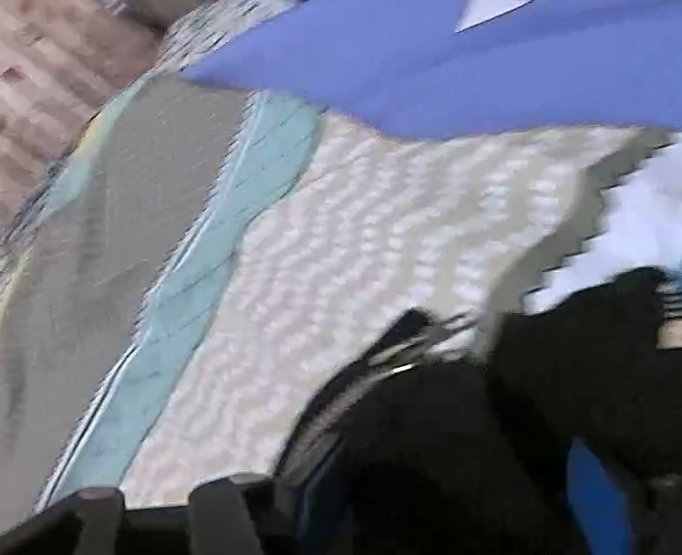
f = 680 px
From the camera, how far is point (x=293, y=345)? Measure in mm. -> around 321 mm
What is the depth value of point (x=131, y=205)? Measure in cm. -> around 57 cm
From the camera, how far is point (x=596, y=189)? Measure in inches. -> around 8 in
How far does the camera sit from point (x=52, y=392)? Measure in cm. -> around 55 cm
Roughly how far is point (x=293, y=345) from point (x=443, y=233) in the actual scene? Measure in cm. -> around 10 cm
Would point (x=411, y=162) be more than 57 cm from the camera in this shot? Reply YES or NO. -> NO
